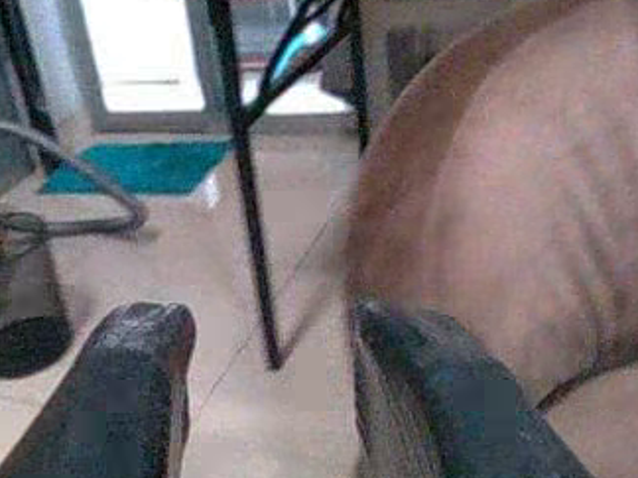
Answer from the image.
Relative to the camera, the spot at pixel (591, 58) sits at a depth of 750 mm.
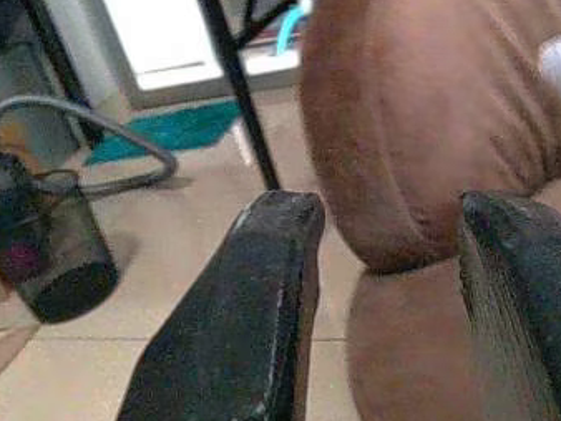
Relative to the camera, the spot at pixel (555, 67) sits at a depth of 315 mm.
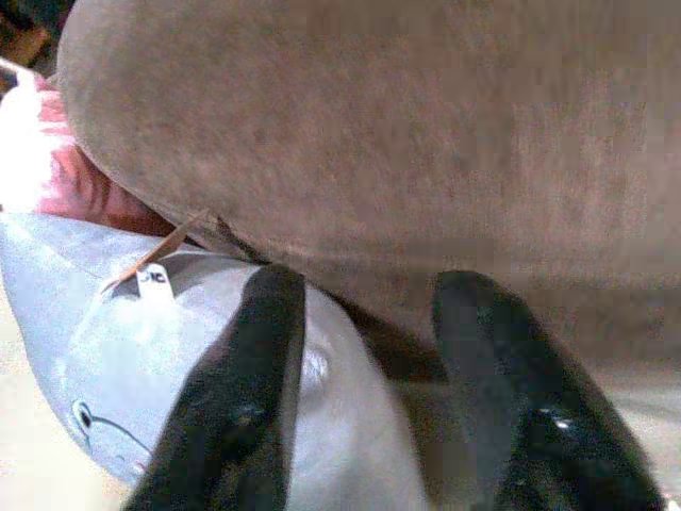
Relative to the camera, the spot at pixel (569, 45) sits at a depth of 129 mm.
